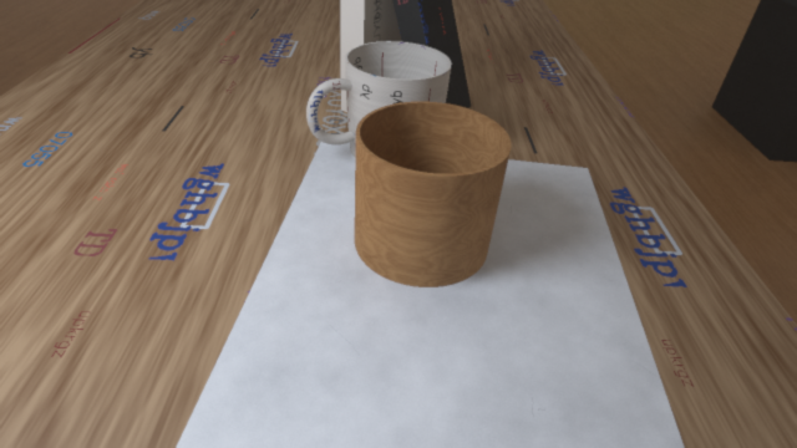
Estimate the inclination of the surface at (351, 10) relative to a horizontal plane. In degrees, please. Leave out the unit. 90
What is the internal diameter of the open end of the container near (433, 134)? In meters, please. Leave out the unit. 0.101
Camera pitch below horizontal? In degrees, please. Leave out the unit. 37
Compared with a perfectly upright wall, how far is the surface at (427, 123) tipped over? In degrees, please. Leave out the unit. 0
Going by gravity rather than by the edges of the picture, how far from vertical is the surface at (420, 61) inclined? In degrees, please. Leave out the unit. 1
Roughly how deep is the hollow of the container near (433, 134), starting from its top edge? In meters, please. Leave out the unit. 0.092
